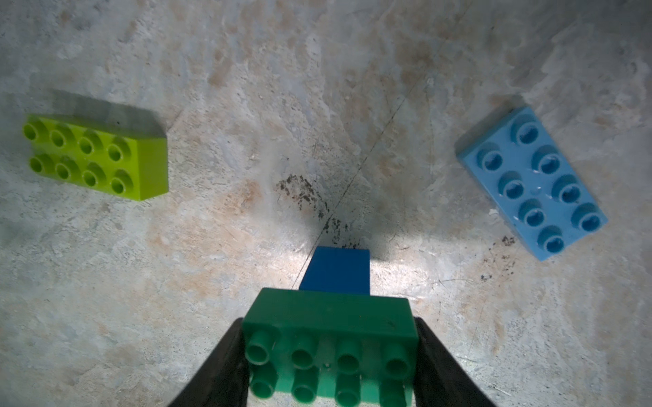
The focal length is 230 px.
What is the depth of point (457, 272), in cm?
13.0
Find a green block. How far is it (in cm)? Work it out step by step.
Pixel: (331, 345)
Edges: (245, 343), (415, 355)
Apparent size = sqrt((415 - 245)**2 + (355 - 343)**2) = 170 px
Real size ~ 5.7 cm
Distance = focal length * real size / apparent size = 230 * 5.7 / 170 = 7.7 cm
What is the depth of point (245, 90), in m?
0.120
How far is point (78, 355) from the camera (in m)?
0.197
